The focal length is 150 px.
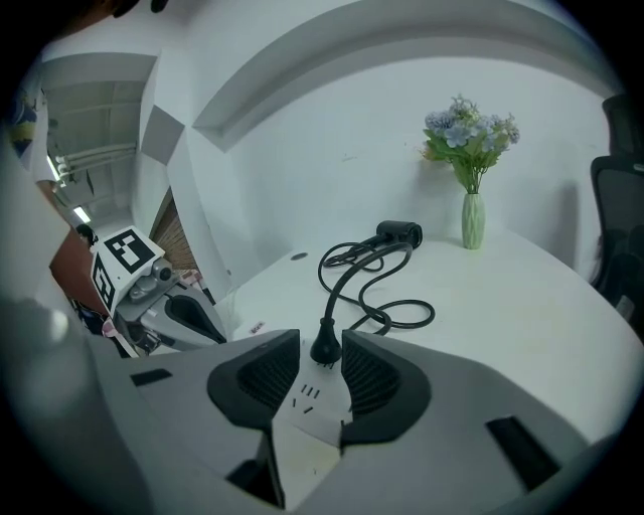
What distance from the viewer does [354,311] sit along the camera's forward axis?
226 millimetres

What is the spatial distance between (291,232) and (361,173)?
371mm

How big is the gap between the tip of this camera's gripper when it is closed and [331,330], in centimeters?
3.1

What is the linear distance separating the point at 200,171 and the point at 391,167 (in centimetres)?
78.3

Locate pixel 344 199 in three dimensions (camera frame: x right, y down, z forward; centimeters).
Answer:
(7.7, -19.1, 50.5)

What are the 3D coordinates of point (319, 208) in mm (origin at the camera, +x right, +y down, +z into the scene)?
(-11, -172, 554)

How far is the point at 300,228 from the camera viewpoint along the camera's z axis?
0.623m

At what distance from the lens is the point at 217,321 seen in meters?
0.171

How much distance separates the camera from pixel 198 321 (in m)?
0.166

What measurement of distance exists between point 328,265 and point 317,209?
257 millimetres

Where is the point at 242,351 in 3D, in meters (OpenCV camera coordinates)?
(-0.038, 0.046, 0.060)

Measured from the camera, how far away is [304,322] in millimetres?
230

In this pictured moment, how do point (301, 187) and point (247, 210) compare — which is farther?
point (247, 210)

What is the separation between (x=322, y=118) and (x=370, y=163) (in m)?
0.236

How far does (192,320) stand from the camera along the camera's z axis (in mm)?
166

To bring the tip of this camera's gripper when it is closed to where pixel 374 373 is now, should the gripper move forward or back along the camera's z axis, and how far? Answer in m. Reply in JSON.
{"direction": "back", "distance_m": 0.040}

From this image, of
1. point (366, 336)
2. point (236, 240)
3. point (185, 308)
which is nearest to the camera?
point (366, 336)

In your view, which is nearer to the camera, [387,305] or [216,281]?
[387,305]

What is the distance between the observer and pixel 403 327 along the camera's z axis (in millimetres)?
148

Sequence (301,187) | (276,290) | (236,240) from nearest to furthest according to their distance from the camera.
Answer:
(276,290) → (301,187) → (236,240)

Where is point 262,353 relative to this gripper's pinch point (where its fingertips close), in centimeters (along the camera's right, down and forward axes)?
(-2.2, -0.6, -4.4)

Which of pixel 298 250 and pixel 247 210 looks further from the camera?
pixel 247 210

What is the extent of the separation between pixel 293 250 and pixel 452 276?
1.837ft

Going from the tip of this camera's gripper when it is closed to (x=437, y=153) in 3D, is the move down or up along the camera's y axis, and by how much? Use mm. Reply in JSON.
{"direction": "up", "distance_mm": 283}

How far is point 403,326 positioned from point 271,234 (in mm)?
672

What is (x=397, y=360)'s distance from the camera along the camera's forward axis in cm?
6.0

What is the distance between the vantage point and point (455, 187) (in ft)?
1.131
